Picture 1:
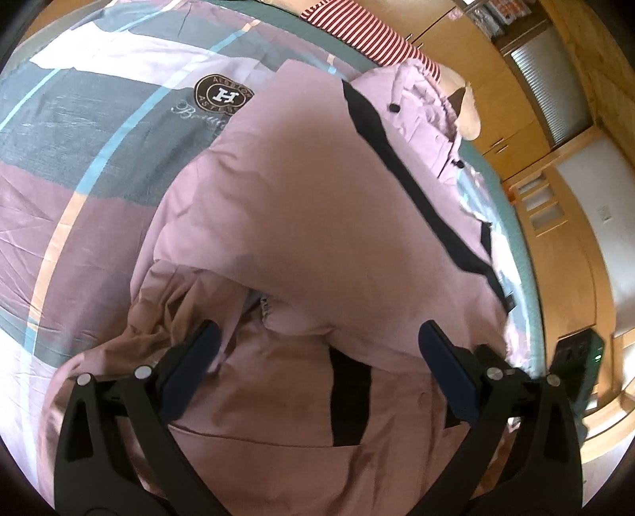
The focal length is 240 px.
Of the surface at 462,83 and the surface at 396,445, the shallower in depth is the surface at 396,445.
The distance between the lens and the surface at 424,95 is 46 centimetres.
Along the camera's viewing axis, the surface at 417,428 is 15 centimetres out.
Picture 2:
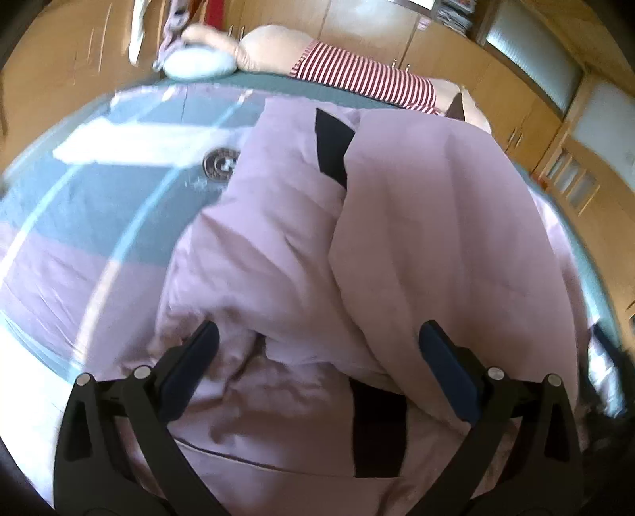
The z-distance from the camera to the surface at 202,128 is 34 centimetres.
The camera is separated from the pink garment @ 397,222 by 14 centimetres.
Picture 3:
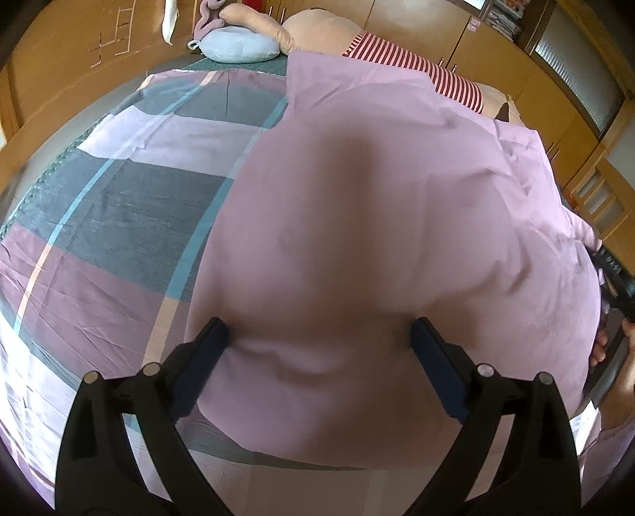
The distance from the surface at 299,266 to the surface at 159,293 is 15 centimetres.
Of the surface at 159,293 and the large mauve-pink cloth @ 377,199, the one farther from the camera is the surface at 159,293.
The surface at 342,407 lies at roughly 9 centimetres from the camera.
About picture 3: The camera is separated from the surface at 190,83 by 39 centimetres.
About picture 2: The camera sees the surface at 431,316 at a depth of 13 centimetres.
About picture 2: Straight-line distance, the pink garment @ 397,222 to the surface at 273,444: 14 centimetres.
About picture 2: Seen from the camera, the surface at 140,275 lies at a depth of 17 centimetres.
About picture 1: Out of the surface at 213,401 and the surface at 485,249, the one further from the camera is the surface at 485,249.
